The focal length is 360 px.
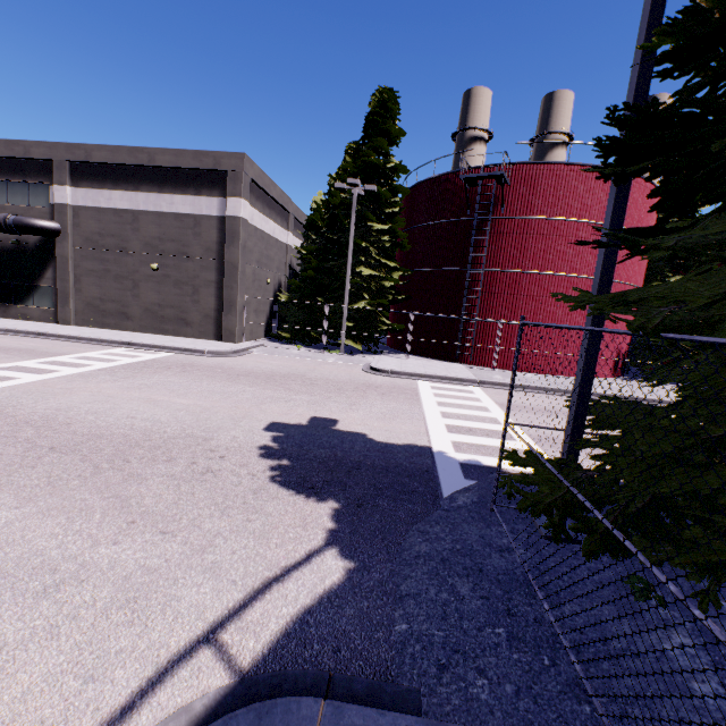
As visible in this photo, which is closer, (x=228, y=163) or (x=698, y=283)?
(x=698, y=283)

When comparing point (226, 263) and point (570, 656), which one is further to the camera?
point (226, 263)

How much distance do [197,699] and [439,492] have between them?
464 centimetres

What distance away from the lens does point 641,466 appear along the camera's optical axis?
3.83 m

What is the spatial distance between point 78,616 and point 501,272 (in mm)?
23225

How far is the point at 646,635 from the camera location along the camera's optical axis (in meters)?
3.76

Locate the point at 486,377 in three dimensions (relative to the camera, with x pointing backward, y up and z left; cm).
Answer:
(-1995, -78, -677)

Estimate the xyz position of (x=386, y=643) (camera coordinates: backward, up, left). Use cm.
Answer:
(-353, -273, -23)

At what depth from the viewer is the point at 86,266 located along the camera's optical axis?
22875 mm

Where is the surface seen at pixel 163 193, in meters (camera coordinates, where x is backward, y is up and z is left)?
(-21.70, 10.14, 11.90)

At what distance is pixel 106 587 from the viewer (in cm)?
388

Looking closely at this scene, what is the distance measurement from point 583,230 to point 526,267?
3697mm

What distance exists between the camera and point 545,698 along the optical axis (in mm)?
3045

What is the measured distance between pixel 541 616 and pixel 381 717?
7.14ft

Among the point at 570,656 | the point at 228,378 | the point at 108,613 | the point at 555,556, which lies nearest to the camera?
the point at 570,656

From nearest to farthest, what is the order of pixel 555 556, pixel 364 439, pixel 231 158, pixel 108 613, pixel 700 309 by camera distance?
pixel 700 309 < pixel 108 613 < pixel 555 556 < pixel 364 439 < pixel 231 158

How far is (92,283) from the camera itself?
2300cm

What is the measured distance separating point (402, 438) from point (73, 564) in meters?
6.68

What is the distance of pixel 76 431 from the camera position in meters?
7.80

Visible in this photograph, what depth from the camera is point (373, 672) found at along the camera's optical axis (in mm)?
3244

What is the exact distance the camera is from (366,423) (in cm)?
1015

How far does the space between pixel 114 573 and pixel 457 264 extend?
23.1 meters

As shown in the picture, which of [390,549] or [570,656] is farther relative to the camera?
[390,549]
